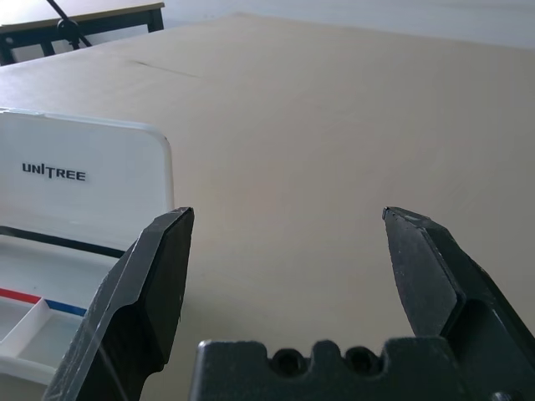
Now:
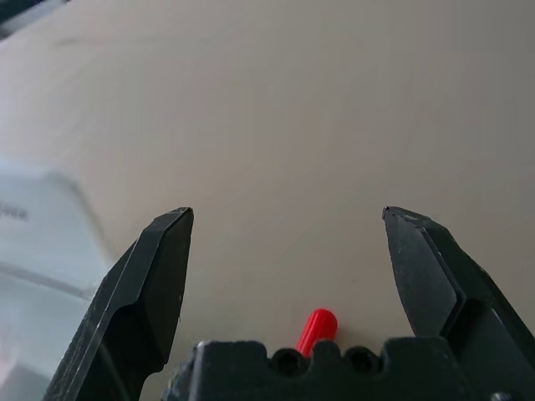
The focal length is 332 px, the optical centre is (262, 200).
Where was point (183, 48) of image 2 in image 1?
[245, 93]
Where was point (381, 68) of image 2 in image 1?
[432, 169]
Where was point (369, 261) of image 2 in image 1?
hidden
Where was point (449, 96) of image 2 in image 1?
[498, 218]
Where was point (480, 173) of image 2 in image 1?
[521, 311]
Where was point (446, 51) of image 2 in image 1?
[501, 172]
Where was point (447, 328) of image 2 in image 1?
on the gripper
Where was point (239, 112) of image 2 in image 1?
[281, 167]
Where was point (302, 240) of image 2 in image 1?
[310, 321]
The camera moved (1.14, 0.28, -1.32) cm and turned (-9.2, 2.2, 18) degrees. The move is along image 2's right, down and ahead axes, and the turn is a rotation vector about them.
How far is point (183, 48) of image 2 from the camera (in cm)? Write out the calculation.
Same point in image 1: (245, 93)
Lens distortion: small
Without the rotation = (245, 93) rotated by (9.2, -2.2, -18) degrees = (188, 44)
Disparity in x = 188 − 183 = 5 px, too small to triangulate
Estimated depth ≈ 50.7 cm
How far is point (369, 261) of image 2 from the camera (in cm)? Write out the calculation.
Same point in image 1: hidden, so can't triangulate
Estimated depth ≈ 20.8 cm
